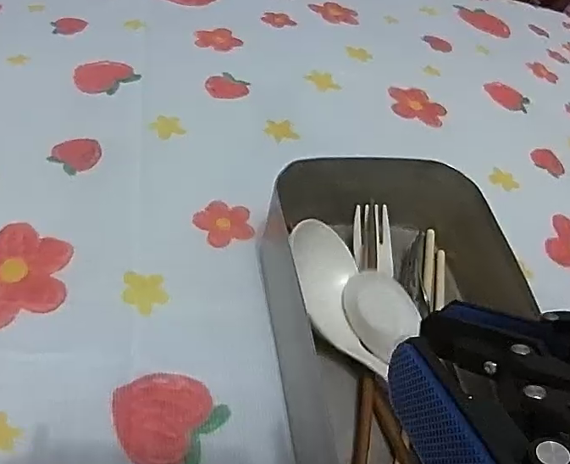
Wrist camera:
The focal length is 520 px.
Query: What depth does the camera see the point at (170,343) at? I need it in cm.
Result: 24.8cm.
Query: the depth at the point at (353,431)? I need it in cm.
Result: 23.4cm.
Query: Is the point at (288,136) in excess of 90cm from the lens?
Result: No.
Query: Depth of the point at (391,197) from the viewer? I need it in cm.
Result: 30.4cm.
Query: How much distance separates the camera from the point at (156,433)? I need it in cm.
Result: 21.6cm.
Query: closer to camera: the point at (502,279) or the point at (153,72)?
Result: The point at (502,279).
